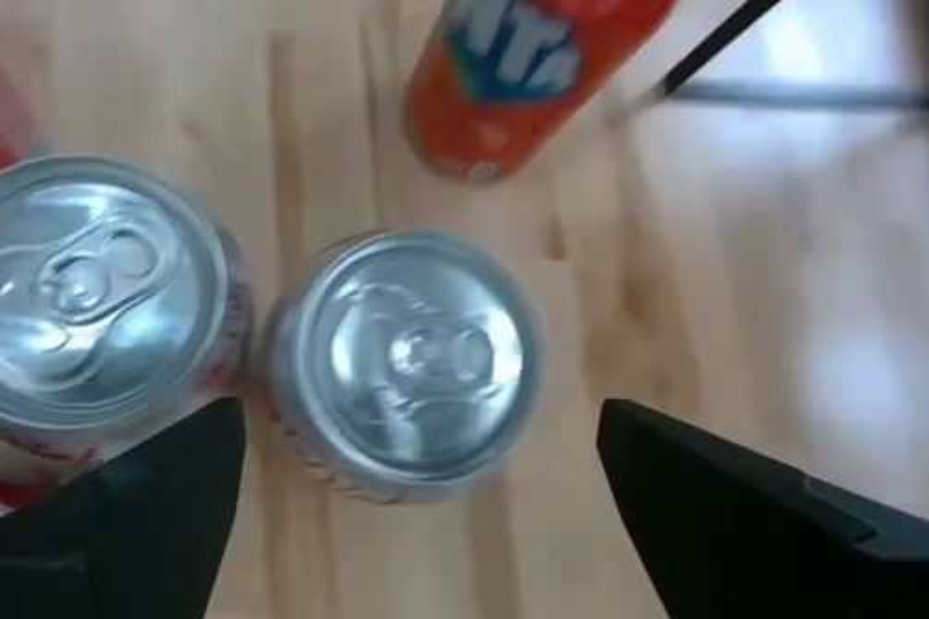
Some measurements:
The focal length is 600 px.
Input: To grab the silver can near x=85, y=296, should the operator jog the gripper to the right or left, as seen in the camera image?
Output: left
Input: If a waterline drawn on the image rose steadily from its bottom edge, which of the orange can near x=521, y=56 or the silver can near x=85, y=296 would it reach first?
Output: the silver can
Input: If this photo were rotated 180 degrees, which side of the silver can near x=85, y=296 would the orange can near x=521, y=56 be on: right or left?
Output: left
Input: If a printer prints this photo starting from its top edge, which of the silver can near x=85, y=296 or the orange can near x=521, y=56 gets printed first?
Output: the orange can
